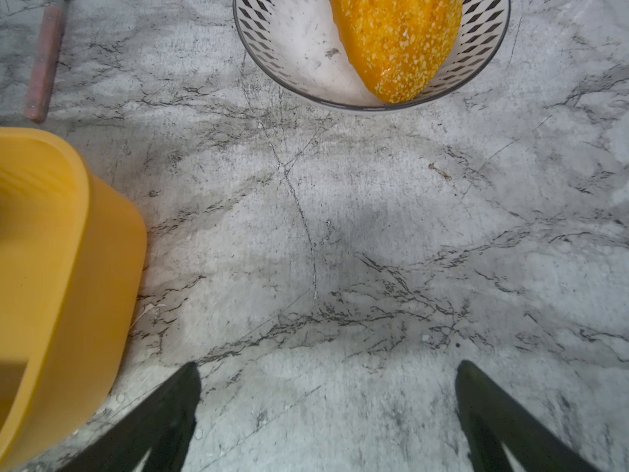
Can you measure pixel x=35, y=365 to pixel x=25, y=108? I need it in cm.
I get 23.6cm.

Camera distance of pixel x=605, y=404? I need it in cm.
Depth: 14.7cm.

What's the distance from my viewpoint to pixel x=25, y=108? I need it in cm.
Maybe 23.6cm.

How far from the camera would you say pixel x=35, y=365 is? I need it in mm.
Estimated at 113mm.

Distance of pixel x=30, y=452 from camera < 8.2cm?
no

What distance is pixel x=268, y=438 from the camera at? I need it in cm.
Roughly 15.9cm from the viewpoint.

